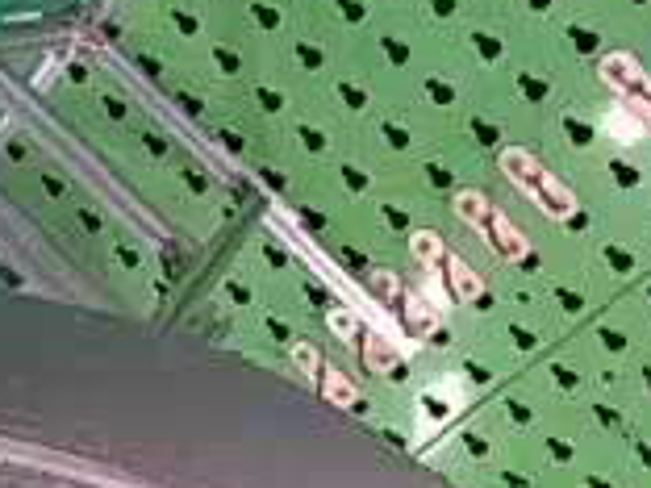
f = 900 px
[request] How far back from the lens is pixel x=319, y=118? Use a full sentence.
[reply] The distance from the camera to pixel x=319, y=118 is 31.3 inches.
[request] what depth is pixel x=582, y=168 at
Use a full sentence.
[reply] Along the camera's viewing axis, pixel x=582, y=168 is 31.1 inches out.
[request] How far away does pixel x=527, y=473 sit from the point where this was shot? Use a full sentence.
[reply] Looking through the camera, pixel x=527, y=473 is about 34.0 inches away.
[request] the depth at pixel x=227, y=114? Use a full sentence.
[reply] Pixel x=227, y=114 has a depth from the camera of 31.6 inches.
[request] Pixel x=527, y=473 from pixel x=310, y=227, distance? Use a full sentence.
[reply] The vector from pixel x=527, y=473 to pixel x=310, y=227 has a length of 11.8 inches.
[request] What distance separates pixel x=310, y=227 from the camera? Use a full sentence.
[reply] The camera sees pixel x=310, y=227 at a depth of 31.9 inches.
